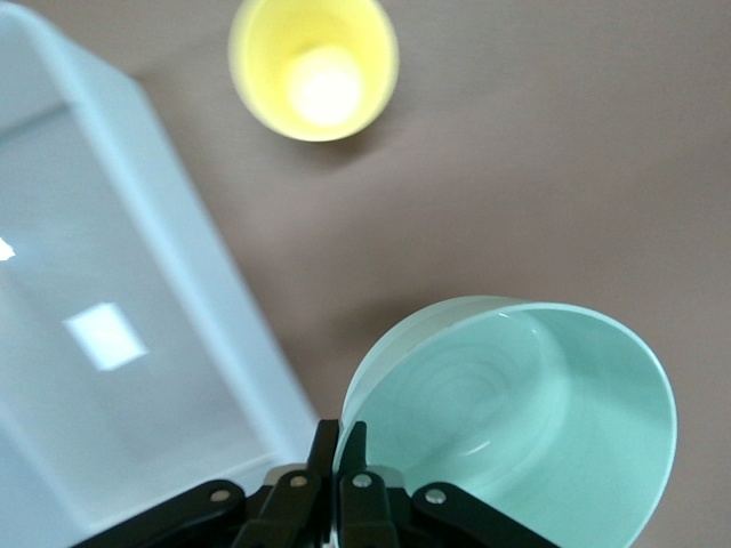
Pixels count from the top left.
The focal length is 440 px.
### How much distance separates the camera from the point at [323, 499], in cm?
12.2 centimeters.

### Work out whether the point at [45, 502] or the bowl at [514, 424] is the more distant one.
The point at [45, 502].

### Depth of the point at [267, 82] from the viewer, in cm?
26.0 centimeters.

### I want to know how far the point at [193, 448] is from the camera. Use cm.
35.7 centimeters.

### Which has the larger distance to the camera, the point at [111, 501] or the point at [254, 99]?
The point at [111, 501].

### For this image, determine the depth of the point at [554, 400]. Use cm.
18.0 centimeters.

